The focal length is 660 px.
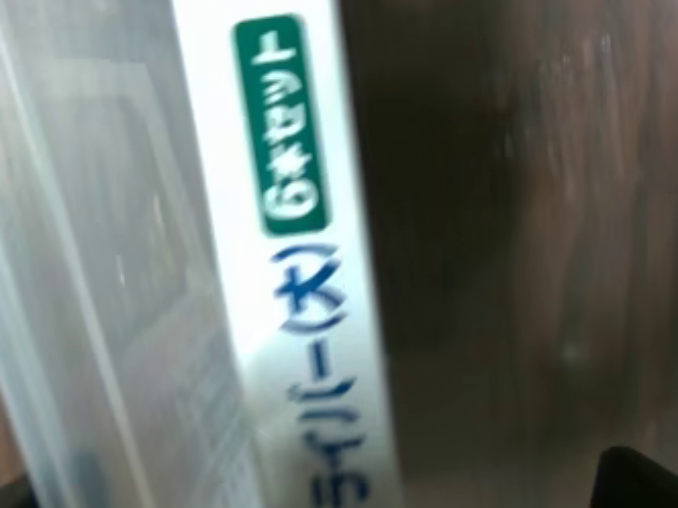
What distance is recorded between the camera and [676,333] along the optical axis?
0.594 feet

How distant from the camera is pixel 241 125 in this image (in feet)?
0.269

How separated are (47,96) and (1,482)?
11.1cm

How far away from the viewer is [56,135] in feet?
0.547

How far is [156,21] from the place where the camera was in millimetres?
161

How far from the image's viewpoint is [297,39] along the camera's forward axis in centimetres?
8.0

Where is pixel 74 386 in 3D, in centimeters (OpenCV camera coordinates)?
(-7.3, 3.7, 18.2)

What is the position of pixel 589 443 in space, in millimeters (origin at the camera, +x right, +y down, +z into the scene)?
(71, 54, 188)

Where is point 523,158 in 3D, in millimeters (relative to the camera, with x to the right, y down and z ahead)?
(47, -24, 169)

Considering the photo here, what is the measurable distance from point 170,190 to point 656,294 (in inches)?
5.20

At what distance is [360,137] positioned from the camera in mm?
168

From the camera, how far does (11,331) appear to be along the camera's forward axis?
178 millimetres

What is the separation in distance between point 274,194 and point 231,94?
0.044 ft

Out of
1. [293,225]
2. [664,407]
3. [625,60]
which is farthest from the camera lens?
[664,407]

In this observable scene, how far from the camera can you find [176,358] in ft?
0.593

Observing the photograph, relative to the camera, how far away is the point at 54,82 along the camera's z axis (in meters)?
0.164

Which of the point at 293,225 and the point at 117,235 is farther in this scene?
the point at 117,235

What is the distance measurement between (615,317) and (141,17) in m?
0.145

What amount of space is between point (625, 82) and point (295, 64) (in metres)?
0.117

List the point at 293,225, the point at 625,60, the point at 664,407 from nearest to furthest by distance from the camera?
the point at 293,225, the point at 625,60, the point at 664,407

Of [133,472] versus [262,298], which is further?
[133,472]

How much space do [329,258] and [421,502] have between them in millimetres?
130

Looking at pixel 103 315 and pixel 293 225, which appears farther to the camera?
pixel 103 315
